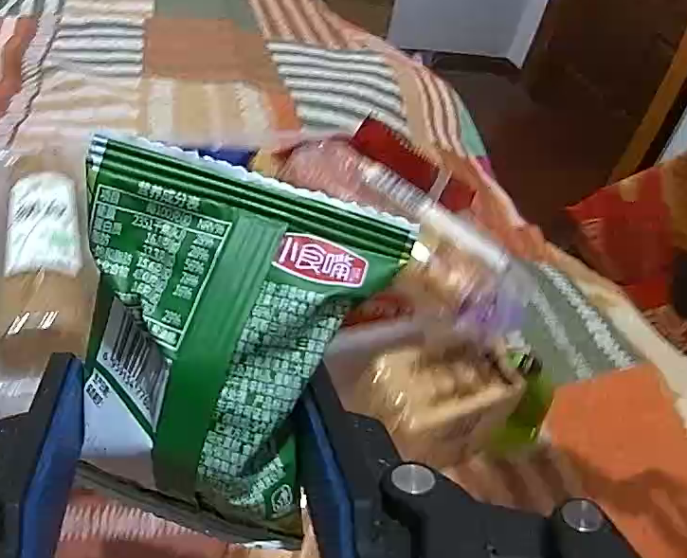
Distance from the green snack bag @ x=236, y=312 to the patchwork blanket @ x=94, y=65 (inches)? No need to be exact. 15 in
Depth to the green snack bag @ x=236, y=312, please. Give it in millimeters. 95 mm
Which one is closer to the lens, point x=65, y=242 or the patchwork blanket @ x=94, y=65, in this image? point x=65, y=242
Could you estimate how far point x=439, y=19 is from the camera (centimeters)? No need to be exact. 203 cm
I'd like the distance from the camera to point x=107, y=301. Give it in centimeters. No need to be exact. 10 cm
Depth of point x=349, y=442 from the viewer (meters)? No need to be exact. 0.09 m
